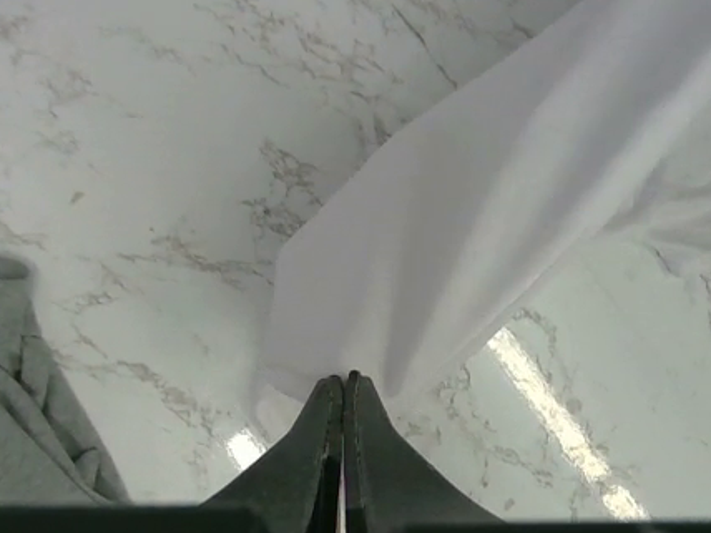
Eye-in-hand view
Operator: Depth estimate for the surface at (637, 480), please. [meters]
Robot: 0.513 m
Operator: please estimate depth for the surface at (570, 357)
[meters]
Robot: 0.520 m
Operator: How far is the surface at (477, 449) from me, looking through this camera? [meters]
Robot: 0.505 m
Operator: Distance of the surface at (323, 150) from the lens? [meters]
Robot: 0.523 m
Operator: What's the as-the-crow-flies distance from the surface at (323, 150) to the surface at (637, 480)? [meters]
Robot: 0.365 m
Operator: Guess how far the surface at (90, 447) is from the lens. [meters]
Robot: 0.475 m
